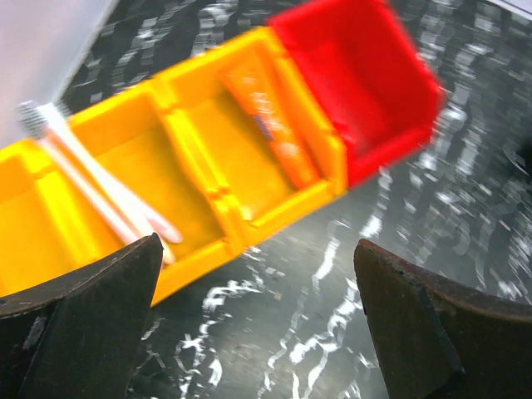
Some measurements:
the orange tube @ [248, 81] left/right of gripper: Left.
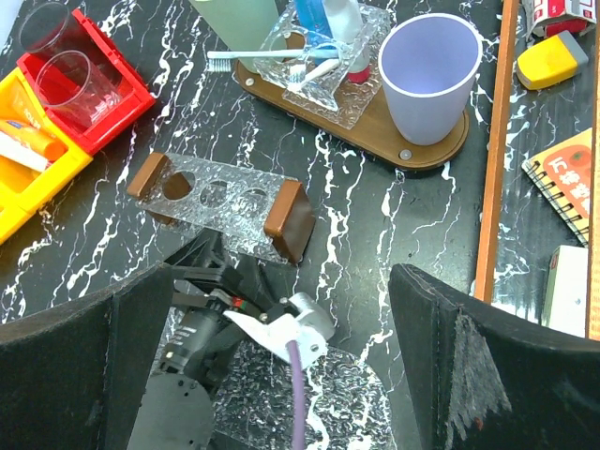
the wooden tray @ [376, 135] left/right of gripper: Right.
